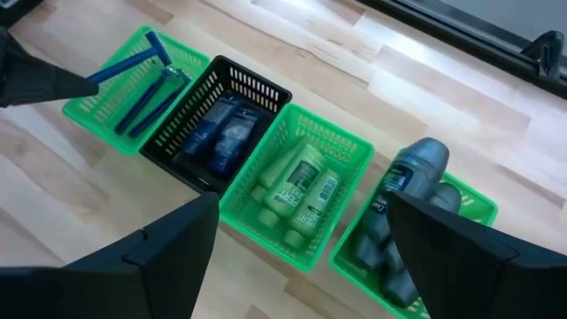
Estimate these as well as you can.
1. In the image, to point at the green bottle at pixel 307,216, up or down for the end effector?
down
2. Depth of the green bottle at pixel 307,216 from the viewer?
318 mm
